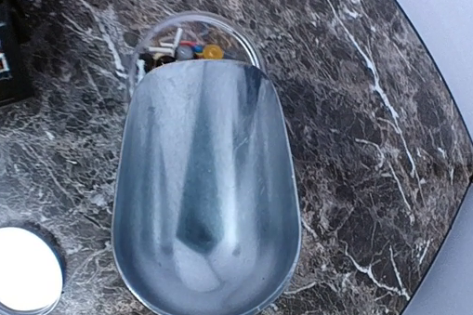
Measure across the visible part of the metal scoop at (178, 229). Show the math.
True span ≈ 5.7 cm
Endpoints: (113, 229), (299, 229)
Apparent span = 299 - 113 = 186 px
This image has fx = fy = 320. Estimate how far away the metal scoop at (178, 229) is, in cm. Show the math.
Distance = focal length * true span / apparent span = 320 * 5.7 / 186 = 9.8 cm
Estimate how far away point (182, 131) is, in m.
0.117
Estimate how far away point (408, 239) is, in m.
0.378
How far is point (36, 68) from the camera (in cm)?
23.9
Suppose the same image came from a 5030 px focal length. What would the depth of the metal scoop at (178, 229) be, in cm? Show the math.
Distance = focal length * true span / apparent span = 5030 * 5.7 / 186 = 154.1 cm
